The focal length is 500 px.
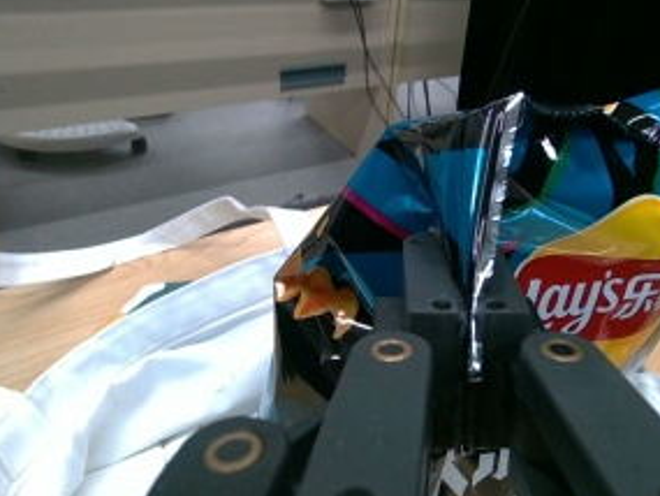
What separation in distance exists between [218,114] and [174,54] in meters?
0.85

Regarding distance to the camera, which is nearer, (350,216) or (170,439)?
(350,216)

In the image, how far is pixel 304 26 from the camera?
54.51 inches

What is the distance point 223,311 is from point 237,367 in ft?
0.11

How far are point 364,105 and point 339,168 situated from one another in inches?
9.36

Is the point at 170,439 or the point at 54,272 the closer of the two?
the point at 170,439

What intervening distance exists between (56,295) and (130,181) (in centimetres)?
136.8

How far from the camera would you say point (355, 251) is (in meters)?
0.14

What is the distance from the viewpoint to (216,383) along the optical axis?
298 millimetres

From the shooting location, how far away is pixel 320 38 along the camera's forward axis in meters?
1.43

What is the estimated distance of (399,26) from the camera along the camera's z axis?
150.8 centimetres

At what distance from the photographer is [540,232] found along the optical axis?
120 mm

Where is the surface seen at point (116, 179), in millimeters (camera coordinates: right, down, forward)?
(-671, -219, 1696)

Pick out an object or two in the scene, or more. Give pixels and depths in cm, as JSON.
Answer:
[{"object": "white tote bag", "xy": [112, 355], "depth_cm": 28.3}]

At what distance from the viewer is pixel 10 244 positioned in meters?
1.42

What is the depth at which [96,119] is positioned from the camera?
1.31 m

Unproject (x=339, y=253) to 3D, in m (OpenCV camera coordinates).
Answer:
(0.003, 0.002, 0.140)

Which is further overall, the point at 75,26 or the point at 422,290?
the point at 75,26
